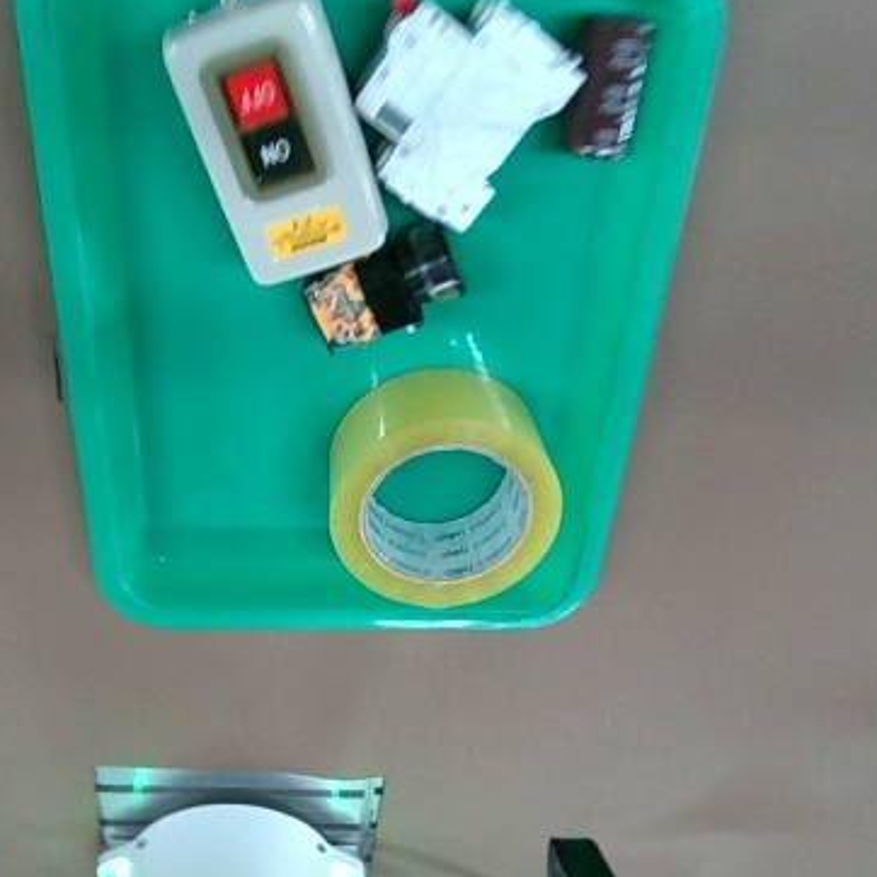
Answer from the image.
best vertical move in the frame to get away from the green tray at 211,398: down
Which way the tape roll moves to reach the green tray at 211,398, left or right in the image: left.
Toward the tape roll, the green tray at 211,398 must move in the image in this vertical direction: down.
